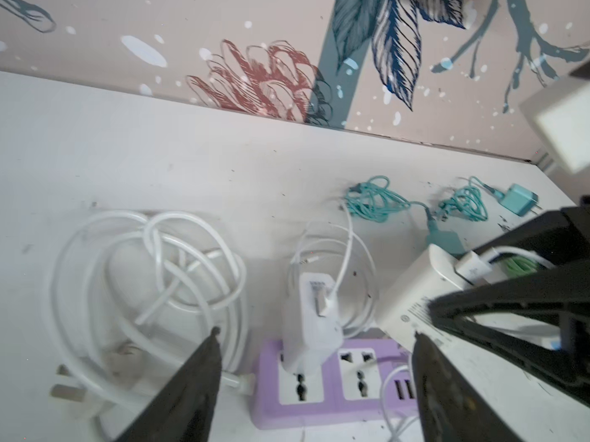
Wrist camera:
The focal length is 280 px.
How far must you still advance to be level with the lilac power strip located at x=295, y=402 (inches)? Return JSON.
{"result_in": 2.0}

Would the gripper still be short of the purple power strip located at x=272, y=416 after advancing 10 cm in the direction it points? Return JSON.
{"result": false}

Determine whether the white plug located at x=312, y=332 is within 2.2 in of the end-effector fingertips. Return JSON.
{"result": false}

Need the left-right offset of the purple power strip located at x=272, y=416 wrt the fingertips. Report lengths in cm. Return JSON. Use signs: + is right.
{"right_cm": -2.8}

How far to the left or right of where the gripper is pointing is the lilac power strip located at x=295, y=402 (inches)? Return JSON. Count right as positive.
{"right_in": -0.5}

